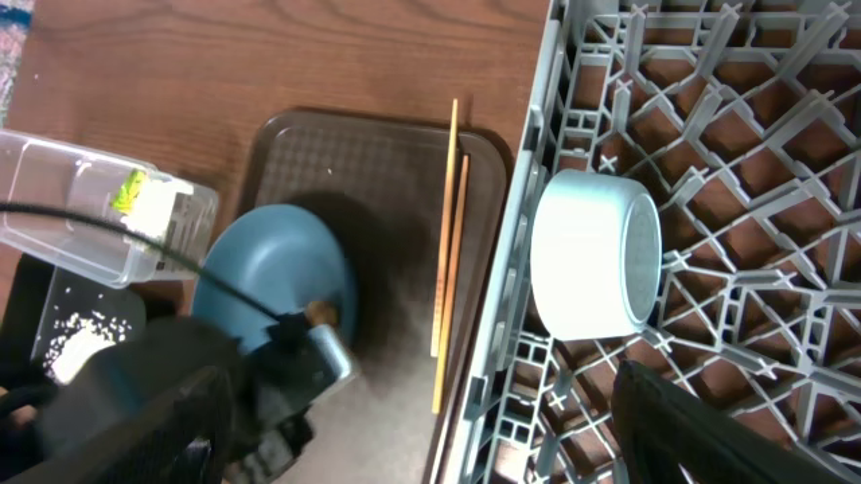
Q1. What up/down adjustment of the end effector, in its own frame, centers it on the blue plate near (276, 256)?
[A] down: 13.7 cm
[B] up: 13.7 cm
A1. A

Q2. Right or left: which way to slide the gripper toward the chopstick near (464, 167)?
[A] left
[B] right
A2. B

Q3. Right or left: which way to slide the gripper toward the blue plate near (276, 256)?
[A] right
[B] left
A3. B

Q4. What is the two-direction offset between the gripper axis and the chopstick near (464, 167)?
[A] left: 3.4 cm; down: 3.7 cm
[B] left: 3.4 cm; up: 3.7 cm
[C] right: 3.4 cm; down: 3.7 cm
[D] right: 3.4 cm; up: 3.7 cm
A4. C

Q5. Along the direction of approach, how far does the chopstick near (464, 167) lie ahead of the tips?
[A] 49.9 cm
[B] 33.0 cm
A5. B

